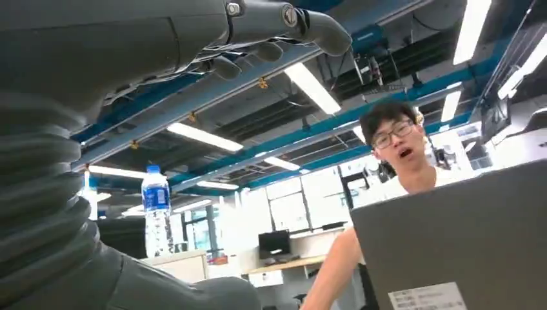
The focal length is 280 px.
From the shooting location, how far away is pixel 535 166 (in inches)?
9.67

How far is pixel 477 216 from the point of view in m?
0.26

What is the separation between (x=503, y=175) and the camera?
254 mm

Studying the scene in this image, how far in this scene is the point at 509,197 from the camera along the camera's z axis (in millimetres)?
251

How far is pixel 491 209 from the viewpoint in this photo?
0.26m

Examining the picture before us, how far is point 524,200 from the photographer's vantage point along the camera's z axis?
0.809ft
